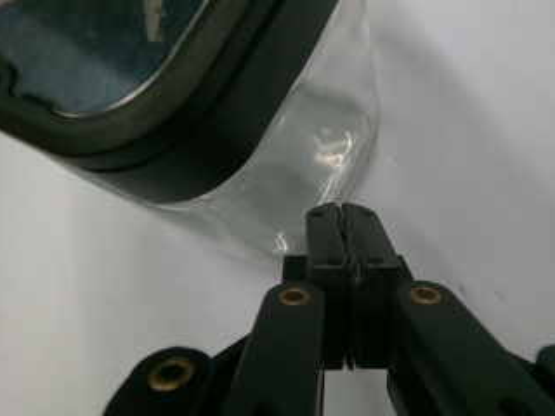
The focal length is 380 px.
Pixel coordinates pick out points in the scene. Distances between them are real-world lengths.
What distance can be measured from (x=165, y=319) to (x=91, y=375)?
3.3 centimetres

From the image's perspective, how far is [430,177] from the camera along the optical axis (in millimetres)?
125

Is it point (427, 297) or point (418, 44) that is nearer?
point (427, 297)

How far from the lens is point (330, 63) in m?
0.147

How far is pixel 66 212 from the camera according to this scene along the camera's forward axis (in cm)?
16.8

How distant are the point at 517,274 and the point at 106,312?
0.466 feet

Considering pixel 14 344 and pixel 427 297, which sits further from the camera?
pixel 14 344

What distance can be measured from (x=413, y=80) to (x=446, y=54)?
0.054 feet

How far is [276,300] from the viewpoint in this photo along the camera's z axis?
6.9cm

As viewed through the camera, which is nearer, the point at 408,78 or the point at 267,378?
the point at 267,378

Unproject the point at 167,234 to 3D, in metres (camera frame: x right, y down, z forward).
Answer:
(-0.042, 0.010, 0.150)

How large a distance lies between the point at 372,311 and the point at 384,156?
0.074 meters

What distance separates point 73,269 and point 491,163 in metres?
0.162

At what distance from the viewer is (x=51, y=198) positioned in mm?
173

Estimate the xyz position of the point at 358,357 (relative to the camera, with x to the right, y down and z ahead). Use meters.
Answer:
(0.017, 0.031, 0.076)

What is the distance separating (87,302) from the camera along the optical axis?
15.0 cm

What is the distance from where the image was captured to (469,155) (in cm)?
12.4

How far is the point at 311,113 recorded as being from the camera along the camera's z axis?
0.141m

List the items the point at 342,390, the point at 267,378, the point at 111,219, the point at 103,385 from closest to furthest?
1. the point at 267,378
2. the point at 342,390
3. the point at 103,385
4. the point at 111,219

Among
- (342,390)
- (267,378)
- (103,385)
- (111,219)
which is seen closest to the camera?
(267,378)

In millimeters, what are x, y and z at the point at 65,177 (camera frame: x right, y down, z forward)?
(-94, -14, 175)

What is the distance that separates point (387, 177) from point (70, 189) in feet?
0.446

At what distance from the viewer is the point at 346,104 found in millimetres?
143
